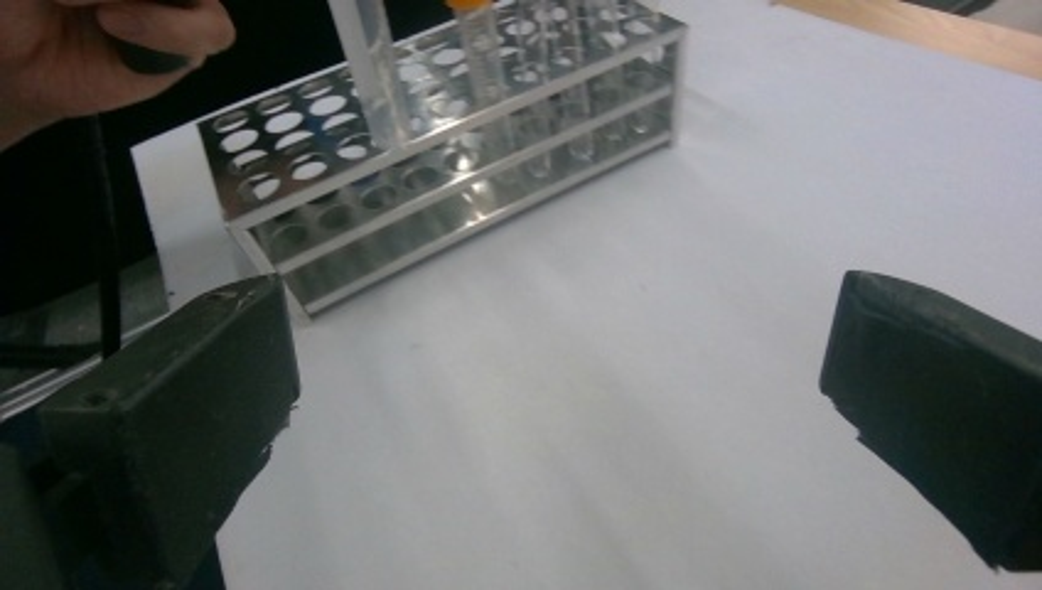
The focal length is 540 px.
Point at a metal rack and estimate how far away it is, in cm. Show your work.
Position in the image: (342, 207)
Edge pixels: (229, 229), (681, 44)
Span in pixels = √((681 − 229)² + (229 − 44)²) = 488 px
True span ≈ 24.1 cm
Depth = focal length × true span / span in pixels = 540 × 24.1 / 488 = 26.7 cm
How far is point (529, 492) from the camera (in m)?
0.20
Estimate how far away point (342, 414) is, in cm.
23.7
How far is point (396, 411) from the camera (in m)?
0.23
